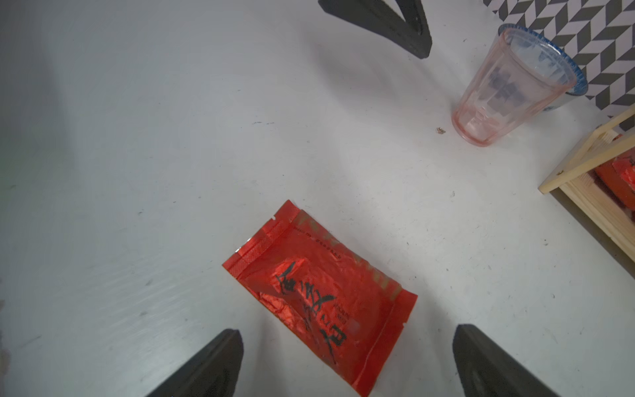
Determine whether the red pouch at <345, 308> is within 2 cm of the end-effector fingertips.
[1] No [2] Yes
1
